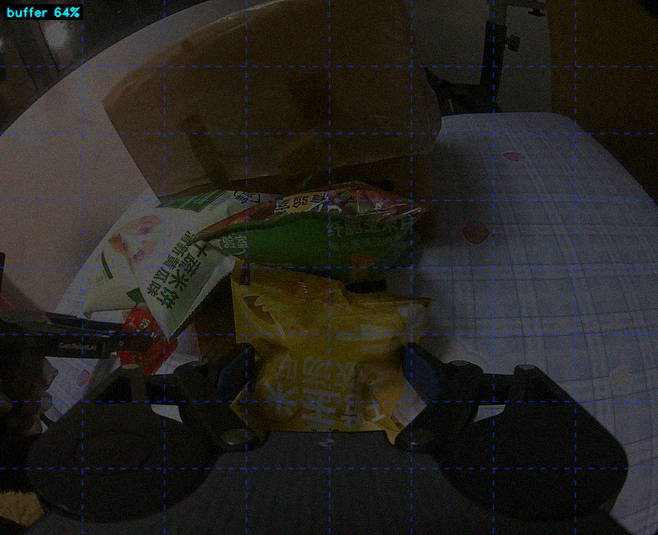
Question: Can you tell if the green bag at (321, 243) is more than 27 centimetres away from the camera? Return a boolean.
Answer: False

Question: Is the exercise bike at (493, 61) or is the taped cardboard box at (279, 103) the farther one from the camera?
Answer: The exercise bike.

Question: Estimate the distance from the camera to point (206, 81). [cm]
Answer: 18.6 centimetres.

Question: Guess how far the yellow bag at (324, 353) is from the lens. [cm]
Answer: 11.7 centimetres.

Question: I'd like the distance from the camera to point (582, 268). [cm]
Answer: 19.1 centimetres.

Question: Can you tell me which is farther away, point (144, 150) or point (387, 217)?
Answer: Point (144, 150).

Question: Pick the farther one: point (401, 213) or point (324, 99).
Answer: Point (324, 99).

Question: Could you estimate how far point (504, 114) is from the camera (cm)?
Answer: 40.8 centimetres.

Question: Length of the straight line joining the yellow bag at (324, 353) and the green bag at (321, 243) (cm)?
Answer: 6.7 centimetres.

